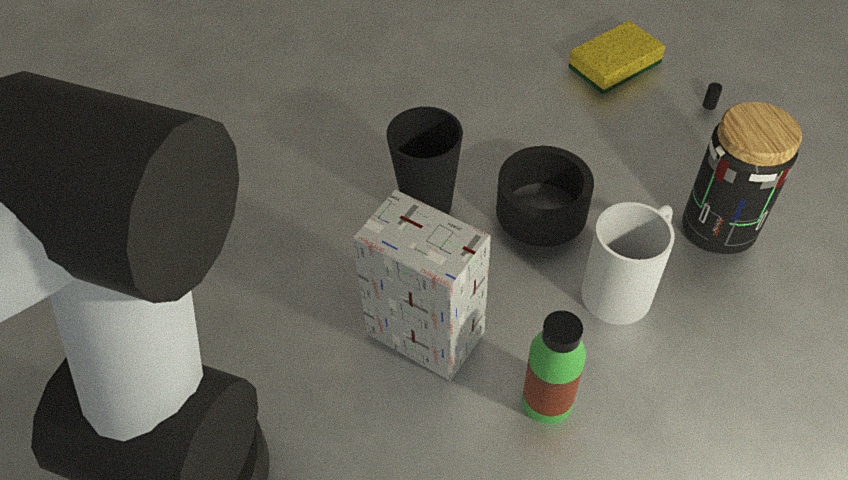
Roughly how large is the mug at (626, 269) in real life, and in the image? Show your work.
Physical size ≈ 11.3 cm
Edges: (614, 323), (641, 204)
Size in pixels = sqrt((641 - 614)^2 + (323 - 204)^2) = 122 px
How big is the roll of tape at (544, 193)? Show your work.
Physical size ≈ 10.4 cm
Edges: (541, 246), (548, 146)
Size in pixels = sqrt((548 - 541)^2 + (246 - 146)^2) = 100 px
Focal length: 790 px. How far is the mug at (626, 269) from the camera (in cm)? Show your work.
Depth = focal length * physical size / size in pixels = 790 * 11.3 / 122 = 73.2 cm
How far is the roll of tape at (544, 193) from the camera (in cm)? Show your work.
Depth = focal length * physical size / size in pixels = 790 * 10.4 / 100 = 82.2 cm
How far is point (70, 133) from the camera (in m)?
0.407
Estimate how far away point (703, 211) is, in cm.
75.1
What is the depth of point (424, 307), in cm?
63.2
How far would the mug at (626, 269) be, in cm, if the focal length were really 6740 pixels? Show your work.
Depth = focal length * physical size / size in pixels = 6740 * 11.3 / 122 = 624.3 cm
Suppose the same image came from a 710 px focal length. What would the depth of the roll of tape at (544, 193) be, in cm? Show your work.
Depth = focal length * physical size / size in pixels = 710 * 10.4 / 100 = 73.8 cm
